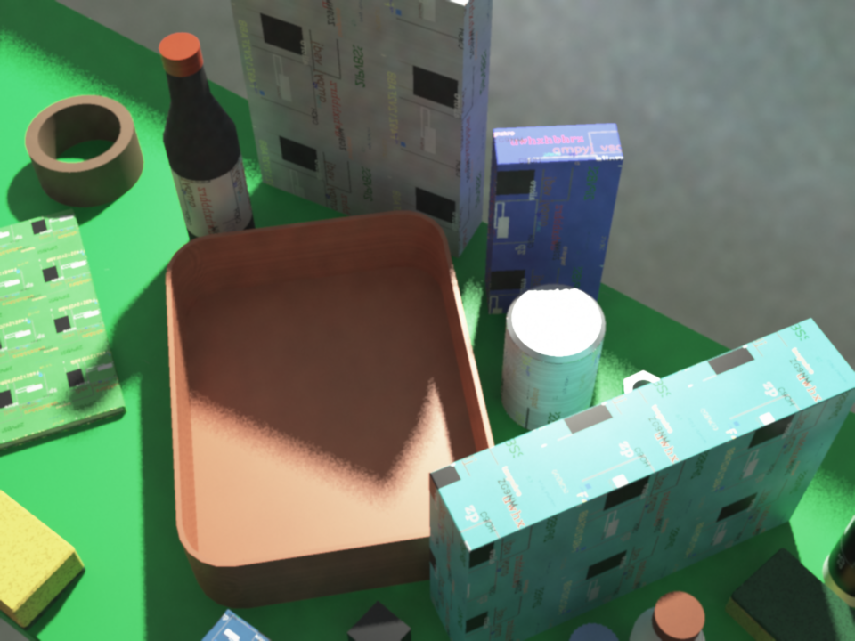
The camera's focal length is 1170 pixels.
Report the point-to-point distance between the box located at (632, 487) and the can located at (550, 354). Give it in m.
Answer: 0.171 metres.
Taking 0.38 metres as the threshold, is the bottle located at (202, 146) beyond it from the camera?
Answer: Yes.
Tell me how far it is between point (508, 336) and the bottle located at (202, 146). Give it in m.
Answer: 0.287 metres.
Between the box located at (632, 487) and the can located at (550, 354), which is nearer the lens?
Answer: The box.
